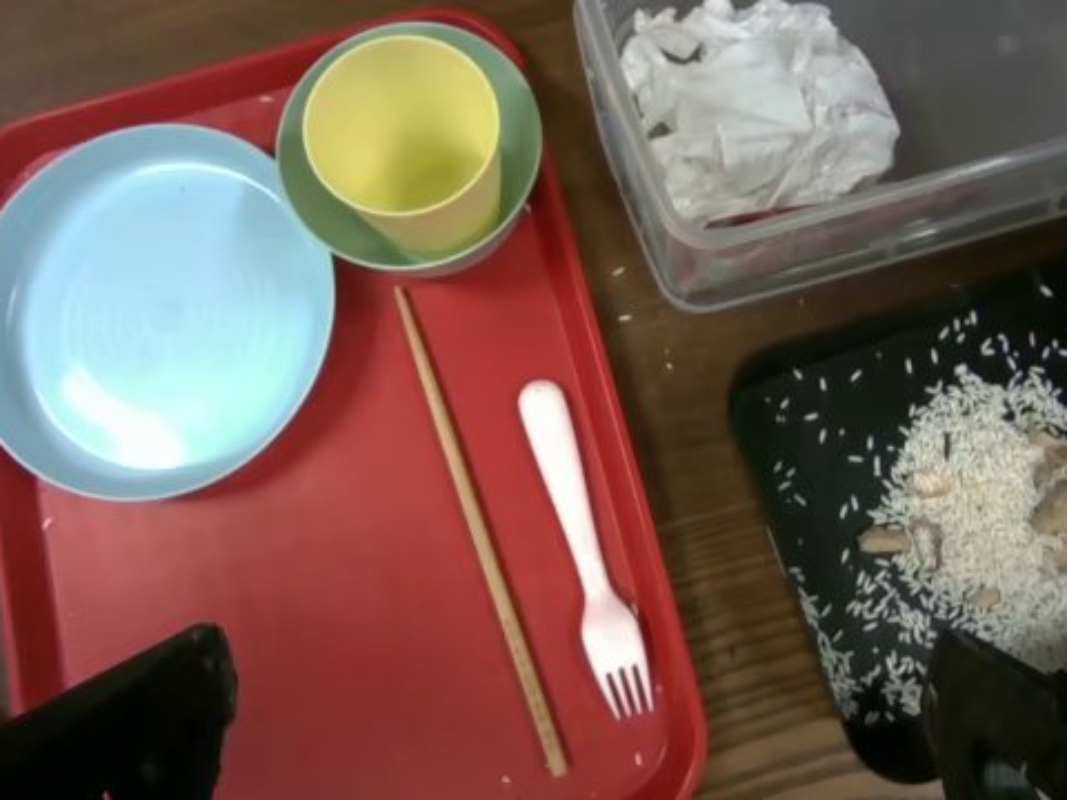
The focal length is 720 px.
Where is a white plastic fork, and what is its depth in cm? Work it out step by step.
Pixel: (612, 634)
Endpoints: (542, 381), (632, 714)
Apparent size = √((632 - 542)² + (714 - 381)²) = 345 px
True size ≈ 15.6 cm
Distance from the camera = focal length × true size / apparent size = 720 × 15.6 / 345 = 32.6 cm
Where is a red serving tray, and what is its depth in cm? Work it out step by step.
Pixel: (314, 554)
Endpoints: (6, 645), (635, 471)
Apparent size = √((635 - 6)² + (645 - 471)²) = 653 px
True size ≈ 29.5 cm
Distance from the camera = focal length × true size / apparent size = 720 × 29.5 / 653 = 32.5 cm
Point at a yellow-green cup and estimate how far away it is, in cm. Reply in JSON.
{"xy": [399, 114], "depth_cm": 29.0}
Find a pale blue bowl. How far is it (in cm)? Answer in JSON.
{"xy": [147, 298], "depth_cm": 35.9}
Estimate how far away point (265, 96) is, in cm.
37.7
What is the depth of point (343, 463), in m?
0.346
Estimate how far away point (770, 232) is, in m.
0.254
